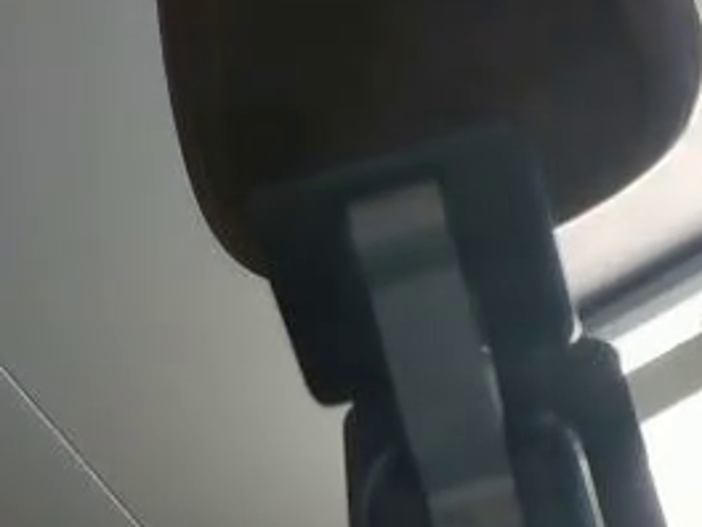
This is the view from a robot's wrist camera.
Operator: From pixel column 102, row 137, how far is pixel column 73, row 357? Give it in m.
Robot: Straight line: 0.263 m.
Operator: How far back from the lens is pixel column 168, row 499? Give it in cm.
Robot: Approximately 183.8 cm.
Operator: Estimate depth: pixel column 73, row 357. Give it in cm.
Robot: It's 168.3 cm away.
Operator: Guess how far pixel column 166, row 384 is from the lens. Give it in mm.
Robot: 1739 mm or so.
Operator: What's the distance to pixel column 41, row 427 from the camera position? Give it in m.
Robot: The camera is 1.728 m from pixel column 41, row 427.
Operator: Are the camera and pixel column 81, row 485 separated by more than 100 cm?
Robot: Yes.
